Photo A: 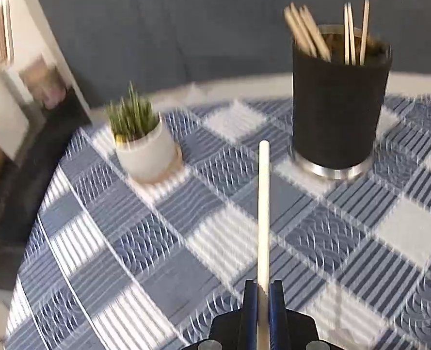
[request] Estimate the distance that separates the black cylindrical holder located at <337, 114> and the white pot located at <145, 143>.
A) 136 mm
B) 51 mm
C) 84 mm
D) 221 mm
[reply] D
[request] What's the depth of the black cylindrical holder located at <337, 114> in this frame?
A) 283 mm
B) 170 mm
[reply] A
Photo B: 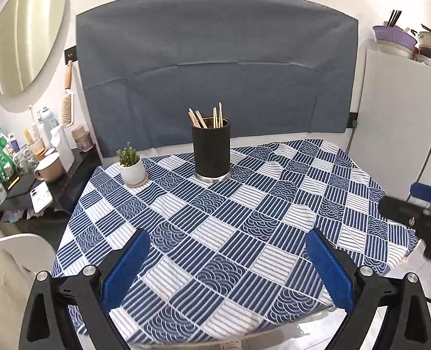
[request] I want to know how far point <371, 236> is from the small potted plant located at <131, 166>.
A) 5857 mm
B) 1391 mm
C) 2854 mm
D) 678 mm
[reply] D
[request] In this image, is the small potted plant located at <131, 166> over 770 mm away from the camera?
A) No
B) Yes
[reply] A
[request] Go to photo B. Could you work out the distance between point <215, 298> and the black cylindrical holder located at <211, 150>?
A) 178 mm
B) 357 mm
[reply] B
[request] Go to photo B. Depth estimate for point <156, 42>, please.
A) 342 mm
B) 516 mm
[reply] B
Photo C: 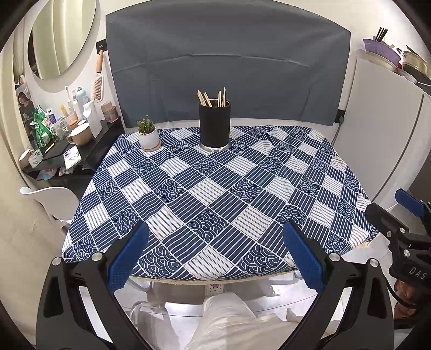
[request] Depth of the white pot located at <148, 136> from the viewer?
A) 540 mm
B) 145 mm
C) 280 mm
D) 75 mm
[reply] A
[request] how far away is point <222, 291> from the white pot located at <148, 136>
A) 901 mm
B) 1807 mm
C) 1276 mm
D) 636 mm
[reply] A
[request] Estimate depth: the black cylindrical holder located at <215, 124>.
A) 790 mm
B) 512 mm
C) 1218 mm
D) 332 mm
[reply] B
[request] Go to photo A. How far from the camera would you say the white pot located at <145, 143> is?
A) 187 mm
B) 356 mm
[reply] B
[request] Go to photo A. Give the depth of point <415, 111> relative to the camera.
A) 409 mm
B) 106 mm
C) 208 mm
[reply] A
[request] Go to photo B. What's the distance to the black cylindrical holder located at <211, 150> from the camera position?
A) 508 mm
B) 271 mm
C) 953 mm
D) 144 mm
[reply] A
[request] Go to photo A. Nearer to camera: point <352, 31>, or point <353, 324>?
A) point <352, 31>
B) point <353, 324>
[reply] B
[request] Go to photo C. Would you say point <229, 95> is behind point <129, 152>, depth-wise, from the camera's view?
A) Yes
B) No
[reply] A
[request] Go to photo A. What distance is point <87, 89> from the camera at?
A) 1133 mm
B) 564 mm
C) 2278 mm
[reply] B
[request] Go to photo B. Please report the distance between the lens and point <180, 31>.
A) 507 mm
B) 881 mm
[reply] A
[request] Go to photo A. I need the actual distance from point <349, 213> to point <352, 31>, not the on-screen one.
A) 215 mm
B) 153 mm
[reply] A
